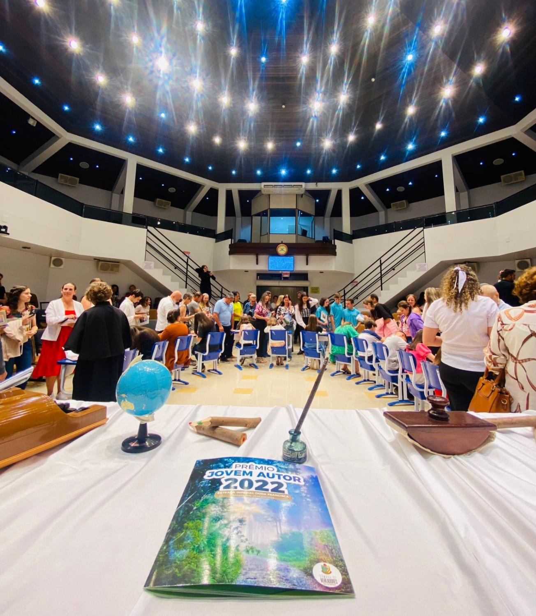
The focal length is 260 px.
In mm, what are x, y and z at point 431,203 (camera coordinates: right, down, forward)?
(7715, -4946, 12367)

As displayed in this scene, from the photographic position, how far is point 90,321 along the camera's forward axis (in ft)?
7.11

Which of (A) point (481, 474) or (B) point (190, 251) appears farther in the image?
(B) point (190, 251)

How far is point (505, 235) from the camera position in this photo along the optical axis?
7.53 meters

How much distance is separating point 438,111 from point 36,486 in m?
10.7

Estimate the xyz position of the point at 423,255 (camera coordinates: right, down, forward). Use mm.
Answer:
(5379, -1826, 9078)

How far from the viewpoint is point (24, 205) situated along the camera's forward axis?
22.1ft

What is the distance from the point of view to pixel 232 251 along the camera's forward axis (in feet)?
35.4

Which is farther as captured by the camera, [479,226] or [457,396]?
[479,226]

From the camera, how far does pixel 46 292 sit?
948 cm

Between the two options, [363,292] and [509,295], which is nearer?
[509,295]

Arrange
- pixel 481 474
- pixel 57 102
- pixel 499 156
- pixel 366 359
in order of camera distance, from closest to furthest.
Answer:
1. pixel 481 474
2. pixel 366 359
3. pixel 57 102
4. pixel 499 156

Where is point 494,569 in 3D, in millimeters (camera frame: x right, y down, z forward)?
(367, 424, 425)

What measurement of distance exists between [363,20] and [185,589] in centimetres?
868

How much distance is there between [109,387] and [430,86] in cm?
972

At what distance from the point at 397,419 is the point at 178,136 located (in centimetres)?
1073

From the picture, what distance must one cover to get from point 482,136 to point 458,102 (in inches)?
76.0

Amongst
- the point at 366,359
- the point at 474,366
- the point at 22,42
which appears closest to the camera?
the point at 474,366

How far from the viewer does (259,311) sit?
6.05 m

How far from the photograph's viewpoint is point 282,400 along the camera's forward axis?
11.3 ft

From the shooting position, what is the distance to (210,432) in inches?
34.9

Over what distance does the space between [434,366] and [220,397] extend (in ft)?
8.48

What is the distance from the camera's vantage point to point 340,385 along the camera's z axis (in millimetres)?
4340
